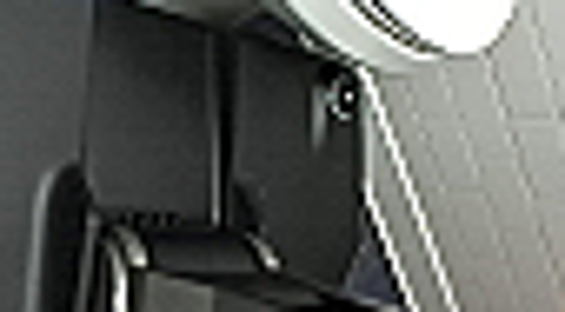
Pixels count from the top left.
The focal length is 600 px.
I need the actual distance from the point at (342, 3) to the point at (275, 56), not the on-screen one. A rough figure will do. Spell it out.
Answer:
seventeen centimetres
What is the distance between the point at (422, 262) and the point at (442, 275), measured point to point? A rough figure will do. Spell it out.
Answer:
five centimetres
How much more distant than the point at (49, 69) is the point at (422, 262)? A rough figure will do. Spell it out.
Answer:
seventy-six centimetres
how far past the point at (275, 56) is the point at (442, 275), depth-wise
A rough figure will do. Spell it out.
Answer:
fifty-five centimetres
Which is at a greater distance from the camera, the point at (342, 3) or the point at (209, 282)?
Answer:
the point at (342, 3)
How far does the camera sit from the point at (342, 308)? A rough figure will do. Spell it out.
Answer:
forty-four centimetres
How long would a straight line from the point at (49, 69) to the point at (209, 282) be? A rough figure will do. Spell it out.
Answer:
twenty-six centimetres
